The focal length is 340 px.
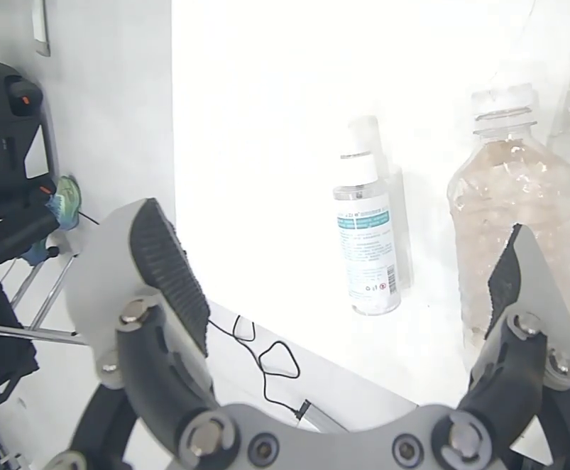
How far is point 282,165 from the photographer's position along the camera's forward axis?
0.285 metres

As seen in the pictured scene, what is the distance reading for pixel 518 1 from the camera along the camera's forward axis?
0.517ft

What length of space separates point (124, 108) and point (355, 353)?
1346 mm

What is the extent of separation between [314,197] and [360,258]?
0.235 feet

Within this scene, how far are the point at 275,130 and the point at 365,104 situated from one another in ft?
0.265

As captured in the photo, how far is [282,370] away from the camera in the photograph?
1.331m

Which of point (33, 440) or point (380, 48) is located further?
point (33, 440)

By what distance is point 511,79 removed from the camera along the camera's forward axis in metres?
0.173

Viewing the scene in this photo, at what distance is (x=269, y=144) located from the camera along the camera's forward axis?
28.6 centimetres

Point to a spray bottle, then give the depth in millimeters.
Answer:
[364,232], 227 millimeters

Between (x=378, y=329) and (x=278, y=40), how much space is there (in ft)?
0.808

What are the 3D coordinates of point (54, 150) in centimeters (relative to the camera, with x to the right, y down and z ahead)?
(-107.8, -39.5, 170.2)

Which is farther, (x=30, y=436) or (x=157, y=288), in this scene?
(x=30, y=436)

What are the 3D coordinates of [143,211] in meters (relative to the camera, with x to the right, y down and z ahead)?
(-0.046, -0.008, 0.117)

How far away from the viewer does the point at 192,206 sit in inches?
14.36

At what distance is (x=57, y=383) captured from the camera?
9.532ft

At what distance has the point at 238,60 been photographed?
0.275 meters

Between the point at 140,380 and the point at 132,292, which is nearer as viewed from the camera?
the point at 140,380

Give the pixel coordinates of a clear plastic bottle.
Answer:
[514, 217]
